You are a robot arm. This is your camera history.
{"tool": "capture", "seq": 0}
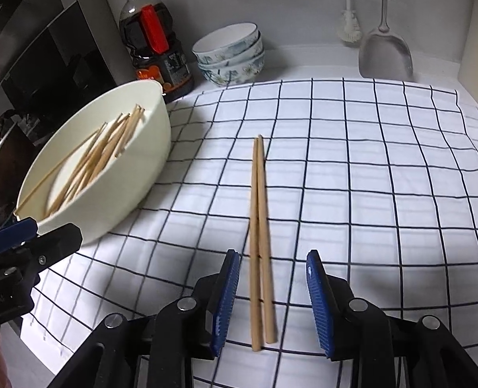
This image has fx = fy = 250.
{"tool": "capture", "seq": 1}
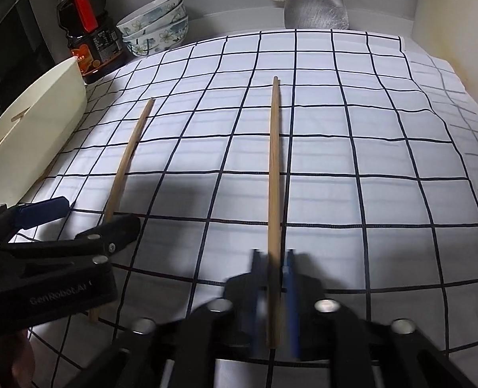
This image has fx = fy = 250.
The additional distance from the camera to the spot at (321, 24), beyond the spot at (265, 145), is 8.4 centimetres.
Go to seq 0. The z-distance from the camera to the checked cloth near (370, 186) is 22.3 centimetres.
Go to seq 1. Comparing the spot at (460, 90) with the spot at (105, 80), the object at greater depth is the spot at (105, 80).
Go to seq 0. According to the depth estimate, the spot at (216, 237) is 23.4 centimetres from the camera.
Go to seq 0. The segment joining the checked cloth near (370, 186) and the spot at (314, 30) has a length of 33.1 centimetres.
